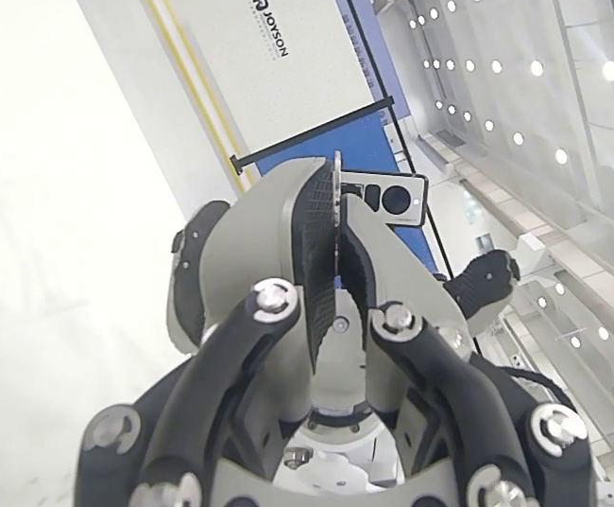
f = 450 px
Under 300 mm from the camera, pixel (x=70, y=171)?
Nope
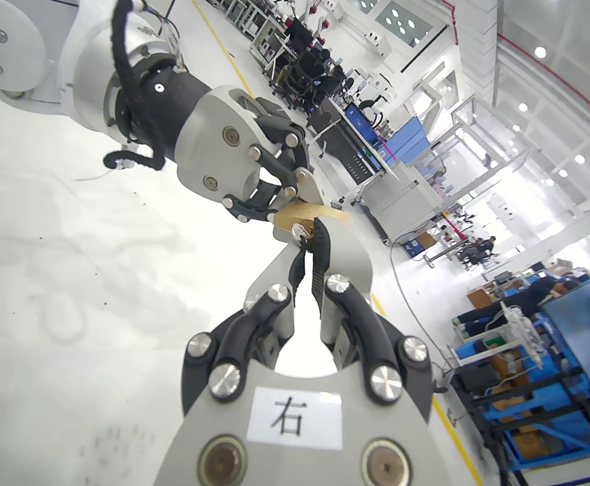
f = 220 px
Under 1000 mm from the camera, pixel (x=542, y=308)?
Nope
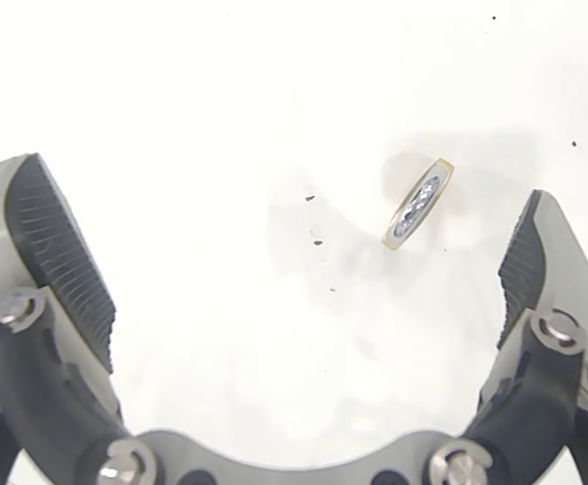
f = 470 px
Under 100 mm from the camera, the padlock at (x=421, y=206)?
Nope
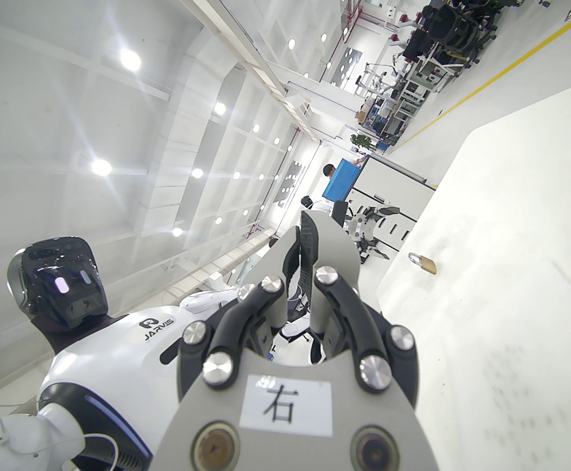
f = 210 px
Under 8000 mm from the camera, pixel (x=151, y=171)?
Yep
